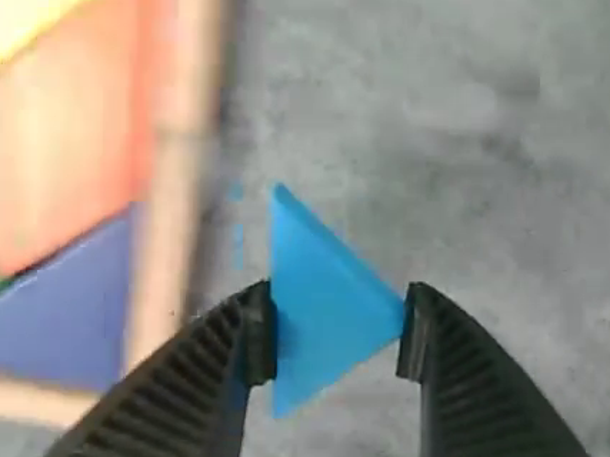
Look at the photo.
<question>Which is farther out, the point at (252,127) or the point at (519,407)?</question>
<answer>point at (252,127)</answer>
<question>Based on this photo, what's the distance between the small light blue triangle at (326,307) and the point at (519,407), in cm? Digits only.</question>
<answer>3.9</answer>
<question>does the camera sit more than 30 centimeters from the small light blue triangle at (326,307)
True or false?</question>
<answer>false</answer>
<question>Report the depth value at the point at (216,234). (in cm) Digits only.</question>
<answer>14.7</answer>
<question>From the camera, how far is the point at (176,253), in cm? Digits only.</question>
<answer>14.0</answer>
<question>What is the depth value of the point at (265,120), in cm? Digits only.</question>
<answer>13.6</answer>
